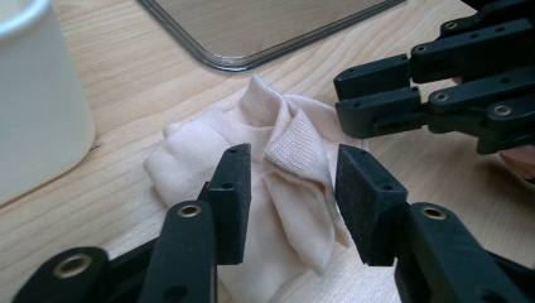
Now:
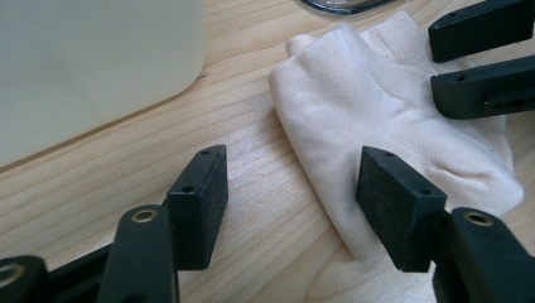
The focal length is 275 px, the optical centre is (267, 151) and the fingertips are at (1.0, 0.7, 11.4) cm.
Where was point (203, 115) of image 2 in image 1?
[97, 188]
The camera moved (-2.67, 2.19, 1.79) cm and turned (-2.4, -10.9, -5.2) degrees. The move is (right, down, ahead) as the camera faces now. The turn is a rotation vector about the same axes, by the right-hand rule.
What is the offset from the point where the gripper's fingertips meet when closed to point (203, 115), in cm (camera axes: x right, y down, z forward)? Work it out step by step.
In image 1: (97, 188)
Lens distortion: small
With the camera's turn undone = (97, 188) rotated by (2.4, 10.9, 5.2) degrees = (161, 162)
Disparity in y = 162 − 115 = 47 px
Pixels from centre = 162 − 151 = 11 px
Depth = (focal length × move down − pixels from centre × move ahead) ÷ disparity = (275 × 2.19 − 11 × 1.79) ÷ 47 = (602.25 − 19.69) ÷ 47 = 582.56 ÷ 47 = 12.4 cm
Right of the camera = (x − centre x) × depth ÷ focal length = (203 − 267) × 12.4 ÷ 275 = -2.9 cm
Down from the camera = (y − centre y) × depth ÷ focal length = (115 − 151) × 12.4 ÷ 275 = -1.6 cm
Offset = (right, down, depth) − fingertips = (-2.9, -1.6, 12.4) − (1.0, 0.7, 11.4) = (-3.9, -2.3, 1.0) cm
Between the fingers? no
